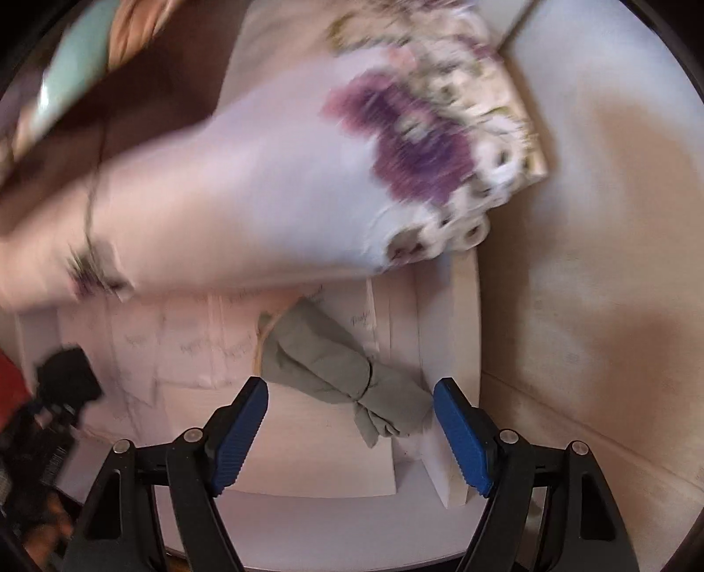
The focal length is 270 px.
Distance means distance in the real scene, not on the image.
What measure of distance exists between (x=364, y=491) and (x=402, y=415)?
0.298 feet

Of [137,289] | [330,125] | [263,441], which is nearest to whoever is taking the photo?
[330,125]

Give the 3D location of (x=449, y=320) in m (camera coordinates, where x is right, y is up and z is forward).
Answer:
(0.058, -0.012, 0.147)

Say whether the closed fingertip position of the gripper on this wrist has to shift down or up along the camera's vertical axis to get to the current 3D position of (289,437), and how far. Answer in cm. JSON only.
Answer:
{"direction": "down", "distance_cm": 8.2}

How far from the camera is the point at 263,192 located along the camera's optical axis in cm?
9.4

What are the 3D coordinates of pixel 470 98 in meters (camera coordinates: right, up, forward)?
(0.057, 0.095, 0.091)

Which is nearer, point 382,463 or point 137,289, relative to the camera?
point 137,289

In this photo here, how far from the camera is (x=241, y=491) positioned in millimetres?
204

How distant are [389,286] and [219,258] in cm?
13.3

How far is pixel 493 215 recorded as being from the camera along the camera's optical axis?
0.21m

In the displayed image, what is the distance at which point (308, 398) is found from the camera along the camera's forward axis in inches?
8.30

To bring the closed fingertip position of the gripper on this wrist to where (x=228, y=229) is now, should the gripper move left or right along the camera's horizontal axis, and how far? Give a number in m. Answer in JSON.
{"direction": "left", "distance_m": 0.051}

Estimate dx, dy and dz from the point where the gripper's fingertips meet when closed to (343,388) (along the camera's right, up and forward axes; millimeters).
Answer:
(-5, -31, 71)

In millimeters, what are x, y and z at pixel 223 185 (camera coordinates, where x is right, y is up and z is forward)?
(-49, 45, 92)

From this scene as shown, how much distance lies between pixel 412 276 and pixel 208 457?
183 millimetres

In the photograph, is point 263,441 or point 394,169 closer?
point 394,169

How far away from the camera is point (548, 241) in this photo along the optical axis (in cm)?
14.8

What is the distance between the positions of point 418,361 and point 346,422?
7.9 cm

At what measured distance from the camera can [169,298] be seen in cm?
20.2

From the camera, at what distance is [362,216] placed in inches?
3.95

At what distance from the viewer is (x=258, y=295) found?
20.6 centimetres

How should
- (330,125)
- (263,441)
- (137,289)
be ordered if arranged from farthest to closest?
(263,441) → (137,289) → (330,125)

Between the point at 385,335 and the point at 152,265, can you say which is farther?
the point at 385,335

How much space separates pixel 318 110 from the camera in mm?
86

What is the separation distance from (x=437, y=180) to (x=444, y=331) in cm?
9.3

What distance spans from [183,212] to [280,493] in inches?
9.80

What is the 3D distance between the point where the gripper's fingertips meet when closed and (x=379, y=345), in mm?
85
